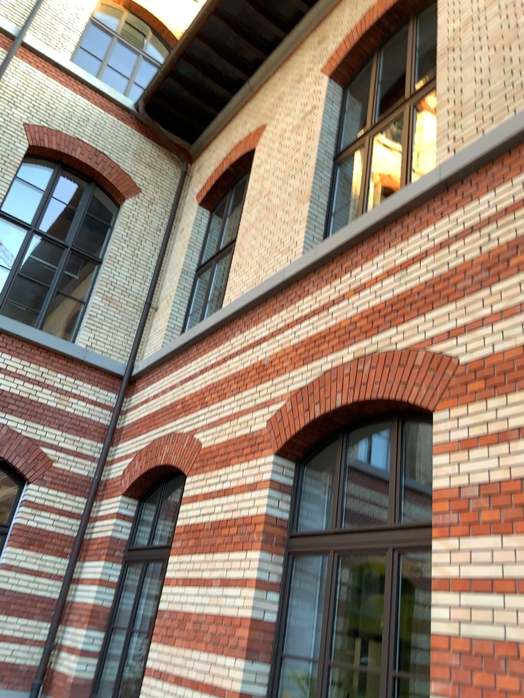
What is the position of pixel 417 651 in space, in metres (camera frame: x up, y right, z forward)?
(-1.94, 0.98, 3.63)

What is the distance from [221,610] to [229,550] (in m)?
0.47

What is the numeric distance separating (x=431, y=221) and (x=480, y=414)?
1768mm

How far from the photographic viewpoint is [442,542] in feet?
10.7

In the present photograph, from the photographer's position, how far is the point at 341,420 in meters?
4.61

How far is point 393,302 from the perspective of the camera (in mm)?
4539

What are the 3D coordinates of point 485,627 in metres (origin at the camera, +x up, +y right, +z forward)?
(-1.41, 1.11, 2.86)

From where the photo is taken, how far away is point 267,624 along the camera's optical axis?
443 cm

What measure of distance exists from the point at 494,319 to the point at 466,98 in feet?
6.64

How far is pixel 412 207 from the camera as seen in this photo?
481 centimetres

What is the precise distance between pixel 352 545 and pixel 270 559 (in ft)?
2.65

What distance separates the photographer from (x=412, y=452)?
163 inches

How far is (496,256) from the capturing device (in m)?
3.78

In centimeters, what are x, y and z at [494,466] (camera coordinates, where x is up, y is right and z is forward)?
(-69, 128, 319)

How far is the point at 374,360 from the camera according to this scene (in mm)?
4453

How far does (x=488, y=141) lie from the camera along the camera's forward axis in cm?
420
